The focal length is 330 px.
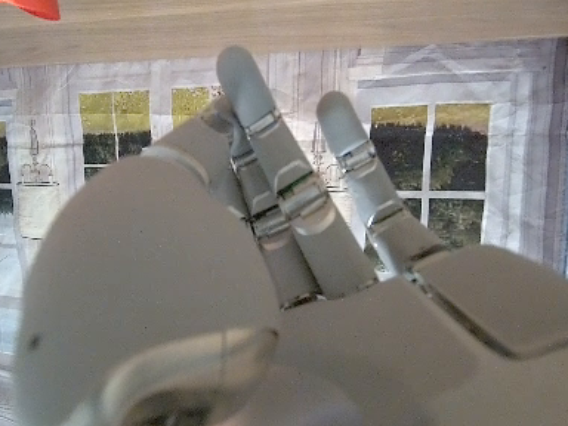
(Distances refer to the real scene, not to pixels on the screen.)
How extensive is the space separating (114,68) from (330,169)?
1.405 ft

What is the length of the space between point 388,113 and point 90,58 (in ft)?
1.699

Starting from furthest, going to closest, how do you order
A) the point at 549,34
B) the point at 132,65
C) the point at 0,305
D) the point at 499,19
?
1. the point at 0,305
2. the point at 132,65
3. the point at 549,34
4. the point at 499,19

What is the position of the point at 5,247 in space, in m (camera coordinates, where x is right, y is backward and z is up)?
(-0.630, -0.665, -0.072)

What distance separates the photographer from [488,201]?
53.9 centimetres

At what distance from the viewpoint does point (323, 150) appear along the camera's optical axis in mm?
561

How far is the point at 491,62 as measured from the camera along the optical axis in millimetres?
531

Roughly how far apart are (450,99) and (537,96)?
113mm

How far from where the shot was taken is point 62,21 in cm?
40.8

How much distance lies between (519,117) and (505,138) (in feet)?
0.104

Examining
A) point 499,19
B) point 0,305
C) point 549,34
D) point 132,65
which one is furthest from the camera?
point 0,305

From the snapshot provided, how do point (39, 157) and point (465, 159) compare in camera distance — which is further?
point (39, 157)

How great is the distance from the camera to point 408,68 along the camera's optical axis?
54.2 centimetres

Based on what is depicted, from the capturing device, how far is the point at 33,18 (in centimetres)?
39.5

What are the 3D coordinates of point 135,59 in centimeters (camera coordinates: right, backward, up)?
(-26.9, -57.2, 25.2)

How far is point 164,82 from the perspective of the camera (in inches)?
22.66

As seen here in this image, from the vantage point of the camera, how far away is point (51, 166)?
24.57 inches

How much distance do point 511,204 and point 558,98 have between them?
14.8 cm

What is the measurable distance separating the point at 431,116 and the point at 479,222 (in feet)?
0.544

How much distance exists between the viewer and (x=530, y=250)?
0.535m

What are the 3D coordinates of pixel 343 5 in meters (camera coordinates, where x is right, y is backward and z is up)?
(0.065, -0.398, 0.217)

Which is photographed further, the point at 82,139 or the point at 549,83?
the point at 82,139

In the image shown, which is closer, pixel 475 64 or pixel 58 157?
pixel 475 64
